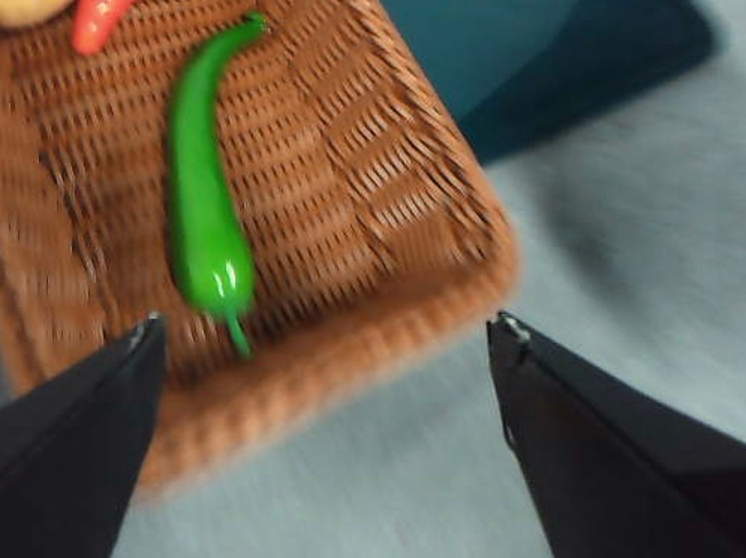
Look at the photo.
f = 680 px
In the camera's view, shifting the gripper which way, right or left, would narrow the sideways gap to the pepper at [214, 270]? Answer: Left
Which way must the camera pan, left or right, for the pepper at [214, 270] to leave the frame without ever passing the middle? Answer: Right
